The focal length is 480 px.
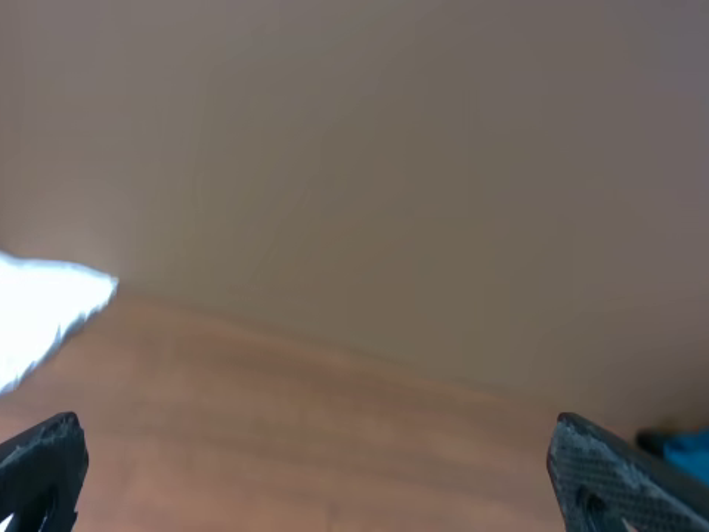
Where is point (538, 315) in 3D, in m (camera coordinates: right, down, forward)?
(0.251, 0.068, 0.676)

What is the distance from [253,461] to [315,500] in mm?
63

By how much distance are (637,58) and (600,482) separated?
0.615m

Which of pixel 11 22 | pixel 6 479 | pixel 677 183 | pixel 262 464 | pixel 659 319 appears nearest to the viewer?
pixel 6 479

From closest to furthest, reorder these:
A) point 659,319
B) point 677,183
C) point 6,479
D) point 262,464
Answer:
point 6,479 < point 262,464 < point 677,183 < point 659,319

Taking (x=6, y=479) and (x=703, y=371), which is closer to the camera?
(x=6, y=479)

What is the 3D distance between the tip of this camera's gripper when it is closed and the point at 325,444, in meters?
0.406

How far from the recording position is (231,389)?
50.3 centimetres

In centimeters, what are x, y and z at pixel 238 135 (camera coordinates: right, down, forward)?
(-13.8, -15.4, 55.8)

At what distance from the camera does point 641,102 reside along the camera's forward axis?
1.895 feet

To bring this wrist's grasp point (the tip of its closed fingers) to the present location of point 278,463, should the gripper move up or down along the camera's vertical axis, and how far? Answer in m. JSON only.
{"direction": "down", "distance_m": 0.144}

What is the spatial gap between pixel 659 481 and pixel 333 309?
586mm

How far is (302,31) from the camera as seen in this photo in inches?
20.59

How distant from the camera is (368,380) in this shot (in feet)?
2.035

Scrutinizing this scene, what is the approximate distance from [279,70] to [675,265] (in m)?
0.569

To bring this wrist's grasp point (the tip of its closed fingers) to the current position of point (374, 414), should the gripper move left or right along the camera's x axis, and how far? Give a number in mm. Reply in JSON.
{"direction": "right", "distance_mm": 30}

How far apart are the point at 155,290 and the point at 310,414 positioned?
27.6 centimetres

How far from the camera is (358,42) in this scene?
0.532 meters

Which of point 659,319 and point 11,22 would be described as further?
point 659,319

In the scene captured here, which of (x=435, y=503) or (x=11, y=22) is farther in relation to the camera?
(x=11, y=22)

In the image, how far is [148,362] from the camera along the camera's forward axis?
49.4 cm

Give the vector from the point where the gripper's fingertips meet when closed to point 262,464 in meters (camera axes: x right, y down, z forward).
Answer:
(-0.074, 0.142, 0.323)

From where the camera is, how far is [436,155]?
585mm

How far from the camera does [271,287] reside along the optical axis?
0.632 meters

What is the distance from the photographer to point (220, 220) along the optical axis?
59.5cm

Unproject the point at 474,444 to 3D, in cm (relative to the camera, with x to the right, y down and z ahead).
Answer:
(14.0, 20.8, 57.0)

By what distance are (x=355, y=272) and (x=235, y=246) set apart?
0.159 meters
